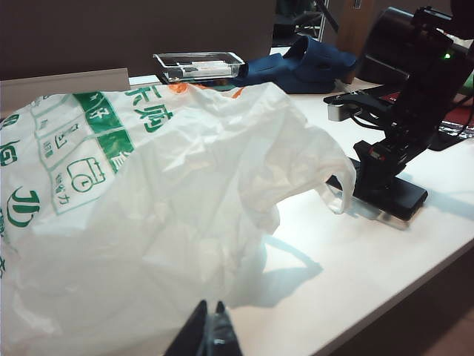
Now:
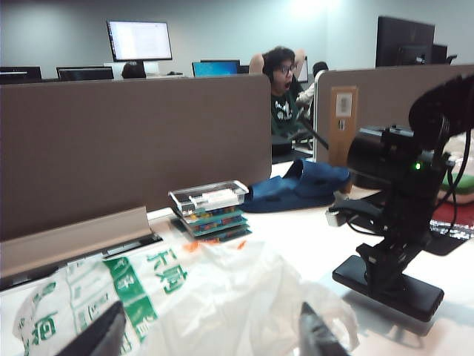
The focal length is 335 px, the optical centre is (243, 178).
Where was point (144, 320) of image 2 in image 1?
[121, 154]
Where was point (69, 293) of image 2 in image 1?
[34, 124]
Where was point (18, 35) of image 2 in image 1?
out of view
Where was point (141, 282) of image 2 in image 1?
[117, 114]
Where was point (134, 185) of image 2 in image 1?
[114, 40]
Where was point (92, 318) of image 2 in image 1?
[58, 146]
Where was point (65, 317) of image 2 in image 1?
[28, 145]
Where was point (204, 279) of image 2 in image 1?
[192, 119]
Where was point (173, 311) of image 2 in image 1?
[155, 143]
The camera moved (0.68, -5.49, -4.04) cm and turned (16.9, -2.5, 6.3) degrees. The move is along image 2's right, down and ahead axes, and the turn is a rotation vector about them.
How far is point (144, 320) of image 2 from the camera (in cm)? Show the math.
Same point in image 1: (121, 154)
Lens distortion: small
Without the rotation = (121, 154) rotated by (-16.9, 2.5, -6.3) degrees = (138, 267)
Shift in y = 267 - 320 = -53 px
Pixels from centre = 267 - 178 = 89 px
Depth = (focal length * move down - pixels from centre * move ahead) / shift = (335 * (-5.49) - 89 * (-4.04)) / (-53) = (-1839.15 - (-359.56)) / (-53) = -1479.59 / (-53) = 27.9 cm
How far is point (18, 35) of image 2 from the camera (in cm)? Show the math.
Same point in image 1: out of view, so can't triangulate
Estimated depth ≈ 394.3 cm
